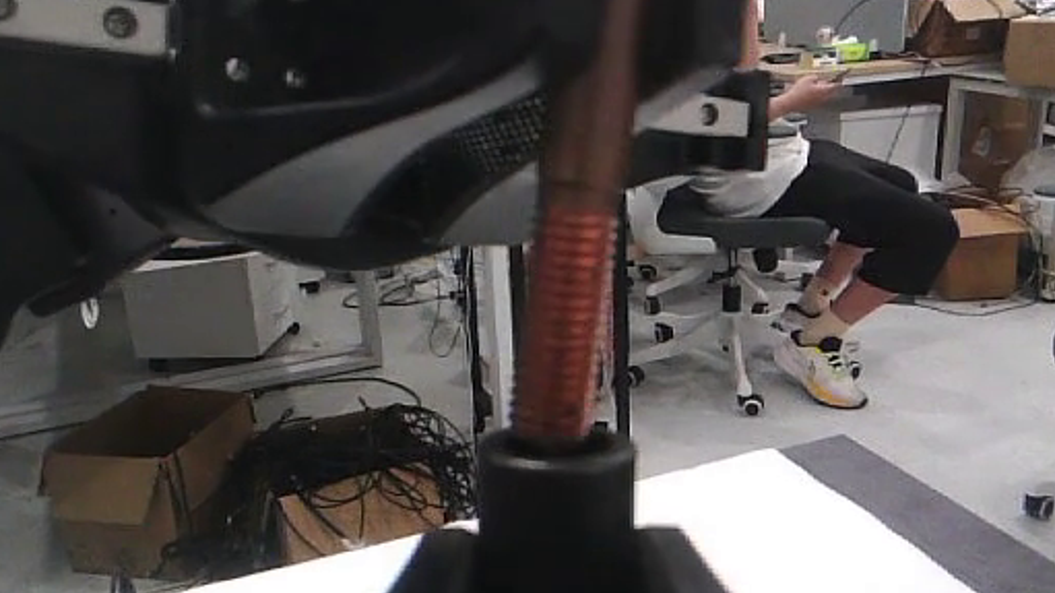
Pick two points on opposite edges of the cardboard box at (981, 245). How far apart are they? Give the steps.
Real size: about 31.5 cm
Edge pixels: (976, 297), (986, 209)
Size in pixels = sqrt((986 - 976)^2 + (297 - 209)^2) = 89 px
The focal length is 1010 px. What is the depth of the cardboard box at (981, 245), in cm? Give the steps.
Depth = focal length * real size / size in pixels = 1010 * 31.5 / 89 = 357.5 cm
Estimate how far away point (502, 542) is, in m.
0.106
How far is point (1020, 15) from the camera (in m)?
3.489
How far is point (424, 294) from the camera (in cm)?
365.7
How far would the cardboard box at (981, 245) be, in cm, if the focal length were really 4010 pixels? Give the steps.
Depth = focal length * real size / size in pixels = 4010 * 31.5 / 89 = 1419.3 cm
